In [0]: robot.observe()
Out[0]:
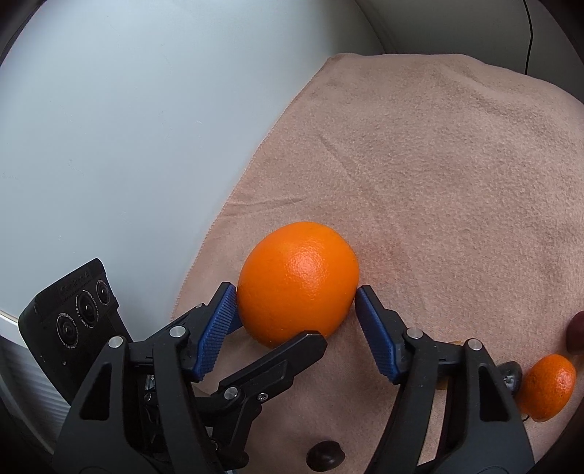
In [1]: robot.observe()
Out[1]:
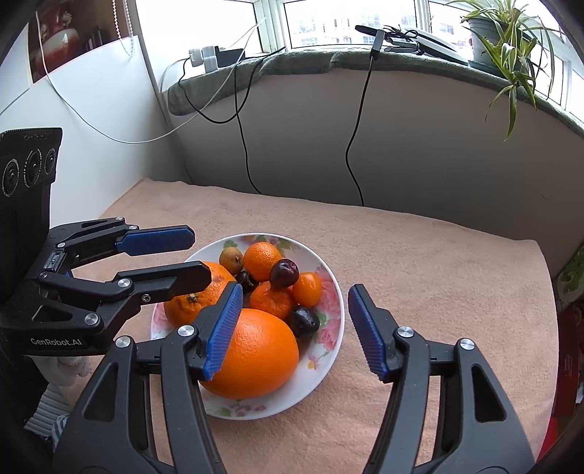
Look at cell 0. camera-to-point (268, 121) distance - 0.228 meters.
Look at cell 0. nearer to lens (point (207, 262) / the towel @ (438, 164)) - The towel @ (438, 164).
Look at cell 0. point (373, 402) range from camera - 0.093 meters.
